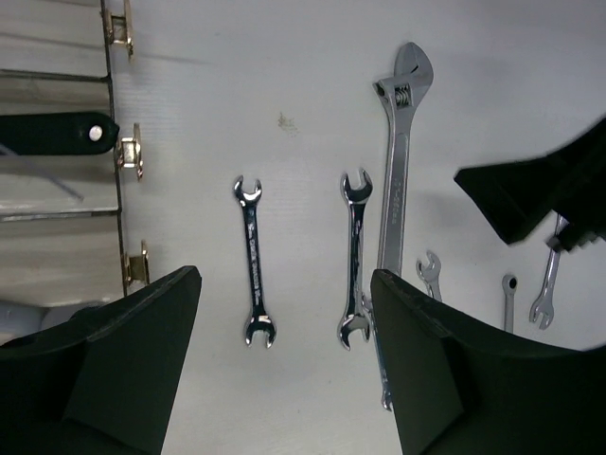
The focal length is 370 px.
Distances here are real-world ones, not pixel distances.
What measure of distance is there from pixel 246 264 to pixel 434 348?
246 mm

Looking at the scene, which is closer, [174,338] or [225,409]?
[174,338]

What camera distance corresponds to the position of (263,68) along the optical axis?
0.313 meters

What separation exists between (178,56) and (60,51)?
0.262 feet

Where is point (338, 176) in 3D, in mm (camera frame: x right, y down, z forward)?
(37, -53, 346)

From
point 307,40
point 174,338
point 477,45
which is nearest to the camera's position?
point 174,338

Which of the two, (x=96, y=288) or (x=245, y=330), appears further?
(x=245, y=330)

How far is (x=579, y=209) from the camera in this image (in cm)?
24.8

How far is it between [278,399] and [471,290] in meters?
0.247

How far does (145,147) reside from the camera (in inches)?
11.06

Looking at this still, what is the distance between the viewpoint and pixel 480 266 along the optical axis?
0.425 metres

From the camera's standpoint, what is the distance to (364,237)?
361 mm

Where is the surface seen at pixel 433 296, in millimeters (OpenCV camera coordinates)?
(145, 68, 399)

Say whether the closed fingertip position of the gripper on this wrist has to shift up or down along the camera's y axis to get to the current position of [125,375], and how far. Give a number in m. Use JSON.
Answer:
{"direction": "down", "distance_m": 0.017}

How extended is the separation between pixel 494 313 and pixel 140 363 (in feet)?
1.453

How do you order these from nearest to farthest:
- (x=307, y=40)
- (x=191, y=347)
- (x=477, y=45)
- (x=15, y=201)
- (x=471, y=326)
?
(x=471, y=326) < (x=15, y=201) < (x=191, y=347) < (x=307, y=40) < (x=477, y=45)

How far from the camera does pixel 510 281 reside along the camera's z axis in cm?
44.6

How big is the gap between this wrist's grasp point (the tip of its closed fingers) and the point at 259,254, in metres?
0.174

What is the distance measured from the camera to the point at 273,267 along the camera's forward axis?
0.327m

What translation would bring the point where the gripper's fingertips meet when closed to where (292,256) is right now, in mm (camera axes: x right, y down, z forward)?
(-1, 4, 184)

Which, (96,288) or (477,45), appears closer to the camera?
(96,288)

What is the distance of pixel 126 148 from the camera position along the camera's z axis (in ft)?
0.802

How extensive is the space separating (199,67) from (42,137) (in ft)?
0.443

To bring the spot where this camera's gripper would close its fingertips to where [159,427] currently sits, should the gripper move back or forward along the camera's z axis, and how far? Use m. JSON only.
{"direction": "back", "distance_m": 0.039}

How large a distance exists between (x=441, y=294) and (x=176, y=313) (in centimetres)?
34.4

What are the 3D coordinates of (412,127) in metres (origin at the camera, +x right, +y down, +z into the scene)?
(0.115, -0.108, 0.375)

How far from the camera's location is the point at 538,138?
0.450 metres
